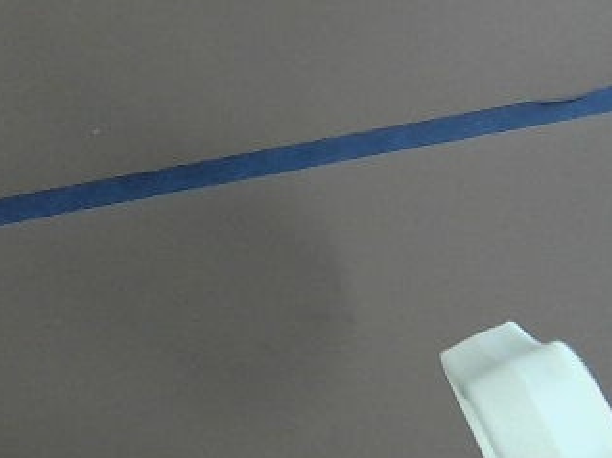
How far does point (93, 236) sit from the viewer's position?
13.78 inches

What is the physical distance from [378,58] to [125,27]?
9.8cm

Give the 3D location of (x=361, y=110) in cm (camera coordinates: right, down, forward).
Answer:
(2.2, -4.7, 35.0)

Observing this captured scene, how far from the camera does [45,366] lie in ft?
1.150

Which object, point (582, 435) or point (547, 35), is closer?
point (582, 435)

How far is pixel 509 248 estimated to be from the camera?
1.149 ft

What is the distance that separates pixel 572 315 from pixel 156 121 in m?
0.181

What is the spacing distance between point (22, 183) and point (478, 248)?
17.7cm

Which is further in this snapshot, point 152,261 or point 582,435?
point 152,261

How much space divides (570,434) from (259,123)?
0.223 metres

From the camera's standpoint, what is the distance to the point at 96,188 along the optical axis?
350mm

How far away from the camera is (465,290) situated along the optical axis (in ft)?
1.150

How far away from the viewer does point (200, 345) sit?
35.0cm

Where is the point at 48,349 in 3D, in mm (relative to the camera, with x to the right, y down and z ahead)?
(-97, 46, 350)

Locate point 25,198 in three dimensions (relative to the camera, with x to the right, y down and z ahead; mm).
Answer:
(-106, -12, 350)

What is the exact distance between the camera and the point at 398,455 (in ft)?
1.151

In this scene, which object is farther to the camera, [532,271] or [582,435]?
[532,271]

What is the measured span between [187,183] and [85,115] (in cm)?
4.6

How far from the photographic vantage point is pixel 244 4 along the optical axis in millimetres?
349

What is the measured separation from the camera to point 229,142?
0.350m

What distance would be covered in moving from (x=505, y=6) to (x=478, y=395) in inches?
9.07
